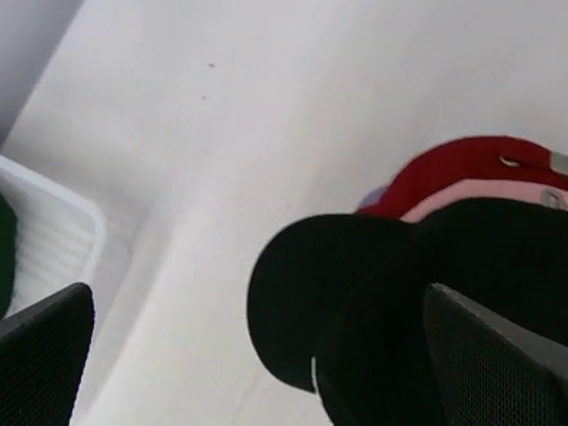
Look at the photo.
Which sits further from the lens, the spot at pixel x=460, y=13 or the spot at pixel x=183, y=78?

spot at pixel x=183, y=78

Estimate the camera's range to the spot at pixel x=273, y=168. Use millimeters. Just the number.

611

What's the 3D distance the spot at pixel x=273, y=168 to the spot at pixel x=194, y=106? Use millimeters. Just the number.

135

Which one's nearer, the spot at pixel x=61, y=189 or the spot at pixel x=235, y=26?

spot at pixel x=61, y=189

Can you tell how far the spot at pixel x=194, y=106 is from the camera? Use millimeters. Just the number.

669

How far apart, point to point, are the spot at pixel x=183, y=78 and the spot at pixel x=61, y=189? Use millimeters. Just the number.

203

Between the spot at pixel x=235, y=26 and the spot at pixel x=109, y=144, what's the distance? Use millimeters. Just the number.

212

